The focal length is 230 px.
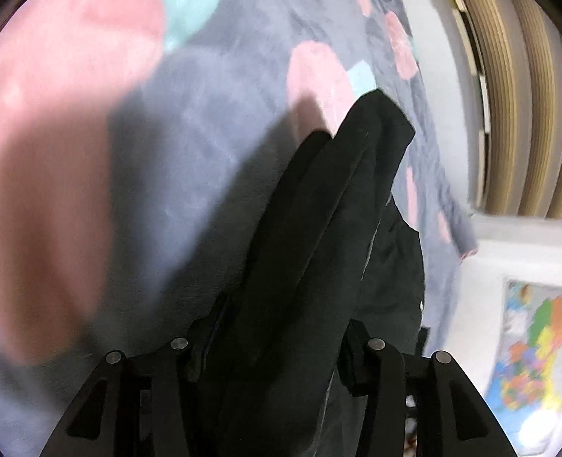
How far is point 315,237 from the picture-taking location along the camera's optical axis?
9.2 cm

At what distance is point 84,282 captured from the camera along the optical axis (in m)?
0.068

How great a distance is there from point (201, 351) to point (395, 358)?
0.069m

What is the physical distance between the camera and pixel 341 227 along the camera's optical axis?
9.8 cm

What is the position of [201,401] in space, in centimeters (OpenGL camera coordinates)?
(-2.7, -5.8, -5.9)

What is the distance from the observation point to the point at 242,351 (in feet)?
0.250

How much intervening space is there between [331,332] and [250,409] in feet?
0.132

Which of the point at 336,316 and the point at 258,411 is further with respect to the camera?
the point at 336,316

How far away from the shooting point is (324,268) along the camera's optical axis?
90 millimetres

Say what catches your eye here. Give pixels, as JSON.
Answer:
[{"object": "grey bedspread", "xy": [194, 162]}]

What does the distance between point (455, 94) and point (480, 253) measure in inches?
26.42

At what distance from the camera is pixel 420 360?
0.067 m

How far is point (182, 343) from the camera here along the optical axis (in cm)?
7.4

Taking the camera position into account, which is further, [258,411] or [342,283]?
[342,283]

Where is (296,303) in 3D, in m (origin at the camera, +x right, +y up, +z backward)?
(0.006, -0.028, -0.083)

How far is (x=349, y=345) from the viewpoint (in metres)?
0.079

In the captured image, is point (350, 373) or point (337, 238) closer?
point (350, 373)

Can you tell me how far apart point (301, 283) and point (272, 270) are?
12mm
